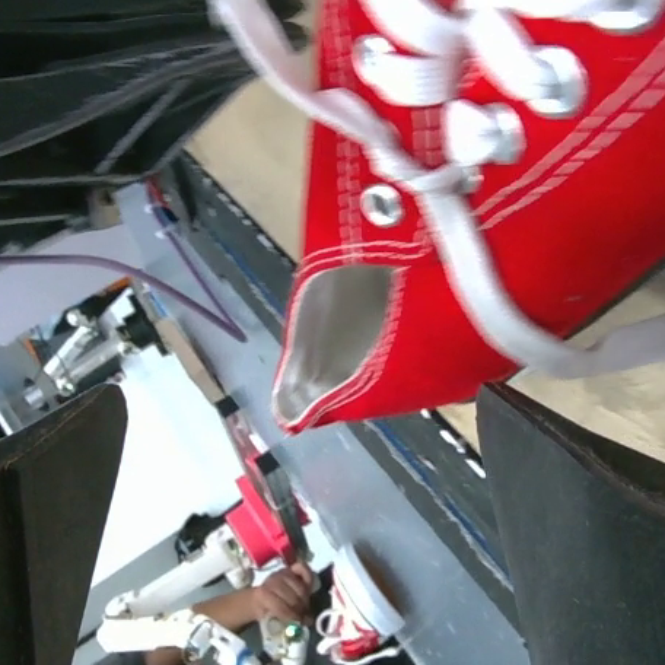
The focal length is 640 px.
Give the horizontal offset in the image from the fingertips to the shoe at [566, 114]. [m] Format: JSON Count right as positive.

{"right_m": 0.037}

